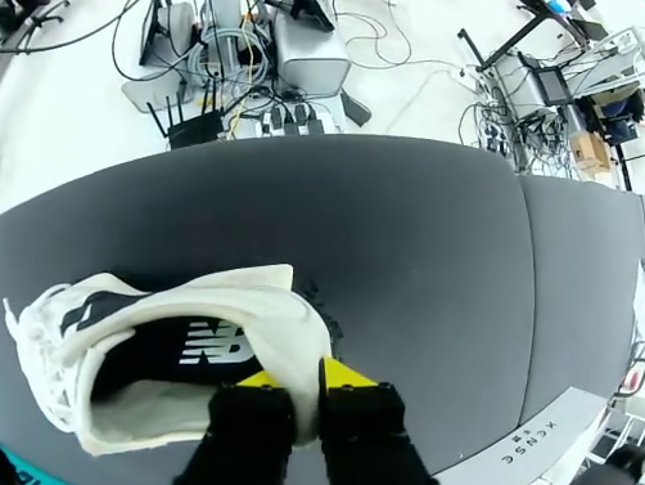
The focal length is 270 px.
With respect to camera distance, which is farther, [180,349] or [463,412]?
[463,412]

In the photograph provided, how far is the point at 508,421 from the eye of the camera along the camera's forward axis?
251 millimetres

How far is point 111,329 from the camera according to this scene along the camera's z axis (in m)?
0.093

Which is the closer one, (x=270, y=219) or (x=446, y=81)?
(x=270, y=219)

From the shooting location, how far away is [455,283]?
24.2 centimetres

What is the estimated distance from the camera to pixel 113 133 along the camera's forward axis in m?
0.890

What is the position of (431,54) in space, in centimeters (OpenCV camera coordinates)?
(65.1, -110.7, 121.4)

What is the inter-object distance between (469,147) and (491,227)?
92 mm

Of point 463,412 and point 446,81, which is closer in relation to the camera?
point 463,412

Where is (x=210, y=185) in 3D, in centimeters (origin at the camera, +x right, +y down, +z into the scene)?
(-9.3, -4.9, 20.9)

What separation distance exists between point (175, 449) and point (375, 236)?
0.284 m

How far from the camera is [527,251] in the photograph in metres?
0.269

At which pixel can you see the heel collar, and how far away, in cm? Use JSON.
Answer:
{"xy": [301, 333], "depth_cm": 10.3}

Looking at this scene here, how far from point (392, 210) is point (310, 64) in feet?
2.455

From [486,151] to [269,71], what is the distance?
2.786ft

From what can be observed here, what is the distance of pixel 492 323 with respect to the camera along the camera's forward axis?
0.818 ft

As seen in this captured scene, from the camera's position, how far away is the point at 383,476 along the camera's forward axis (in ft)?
0.155

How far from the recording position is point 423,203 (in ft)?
0.795
